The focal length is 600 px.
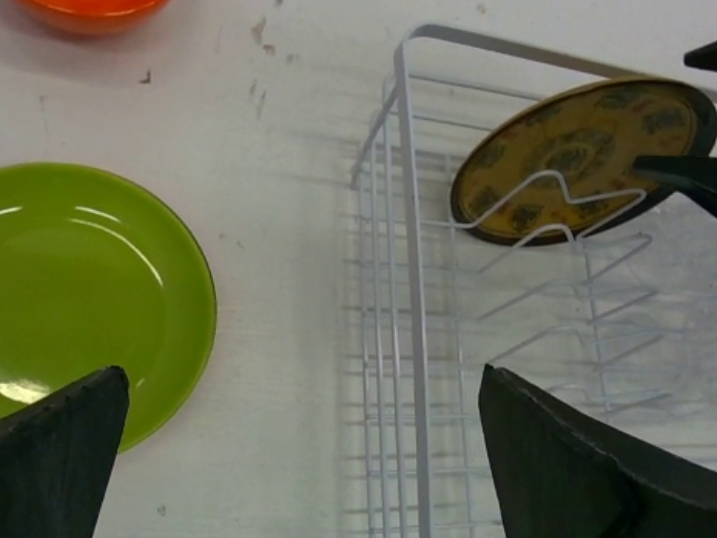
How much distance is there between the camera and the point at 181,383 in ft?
0.980

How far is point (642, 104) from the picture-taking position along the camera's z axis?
1.097 ft

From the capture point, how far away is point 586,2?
526 millimetres

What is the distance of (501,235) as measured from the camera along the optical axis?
414 millimetres

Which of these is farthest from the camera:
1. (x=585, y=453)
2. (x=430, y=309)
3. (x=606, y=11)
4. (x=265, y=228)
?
(x=606, y=11)

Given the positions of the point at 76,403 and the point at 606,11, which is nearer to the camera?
the point at 76,403

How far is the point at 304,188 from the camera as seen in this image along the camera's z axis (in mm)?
380

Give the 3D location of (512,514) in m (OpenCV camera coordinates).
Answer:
(0.032, 0.050, 0.121)

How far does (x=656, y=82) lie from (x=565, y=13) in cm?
22.9

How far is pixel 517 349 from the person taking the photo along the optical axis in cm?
40.8

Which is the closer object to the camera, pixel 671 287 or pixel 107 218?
pixel 107 218

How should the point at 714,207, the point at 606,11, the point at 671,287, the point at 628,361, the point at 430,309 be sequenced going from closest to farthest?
1. the point at 714,207
2. the point at 430,309
3. the point at 628,361
4. the point at 671,287
5. the point at 606,11

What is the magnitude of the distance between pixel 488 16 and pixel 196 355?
0.347m

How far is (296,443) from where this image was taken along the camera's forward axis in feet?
1.103

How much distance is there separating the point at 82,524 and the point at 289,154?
294 millimetres

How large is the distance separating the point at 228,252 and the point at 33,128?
0.412 feet

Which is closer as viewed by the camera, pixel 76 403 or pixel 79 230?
pixel 76 403

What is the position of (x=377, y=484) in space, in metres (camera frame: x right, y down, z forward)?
(0.011, 0.128, 0.349)

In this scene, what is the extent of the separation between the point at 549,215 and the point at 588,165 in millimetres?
45

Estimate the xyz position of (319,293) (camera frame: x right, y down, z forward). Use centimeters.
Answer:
(-2.4, 1.5, 36.6)

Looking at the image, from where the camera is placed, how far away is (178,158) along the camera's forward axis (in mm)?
353

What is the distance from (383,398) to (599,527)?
0.276m

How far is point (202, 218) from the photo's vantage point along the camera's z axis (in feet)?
1.146
